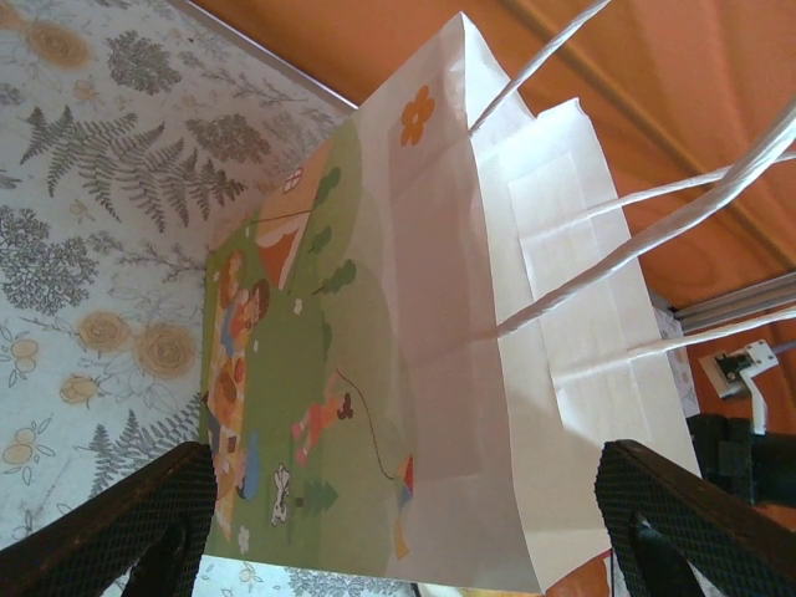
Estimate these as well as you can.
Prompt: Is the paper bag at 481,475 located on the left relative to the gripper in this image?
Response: no

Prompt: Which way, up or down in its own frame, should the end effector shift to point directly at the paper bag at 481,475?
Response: down

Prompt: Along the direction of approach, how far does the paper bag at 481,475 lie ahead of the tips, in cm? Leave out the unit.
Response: 3.0

